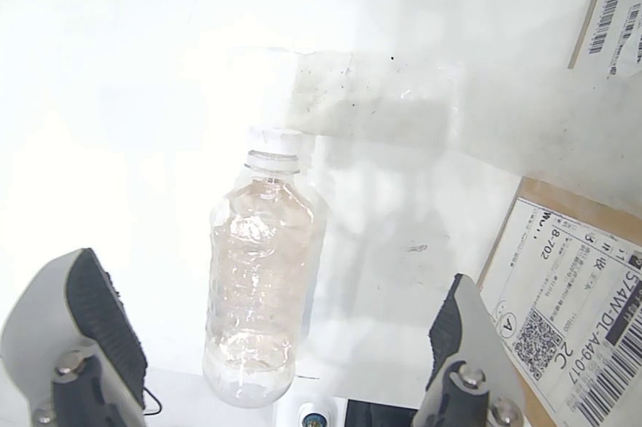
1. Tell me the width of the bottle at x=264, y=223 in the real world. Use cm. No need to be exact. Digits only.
6
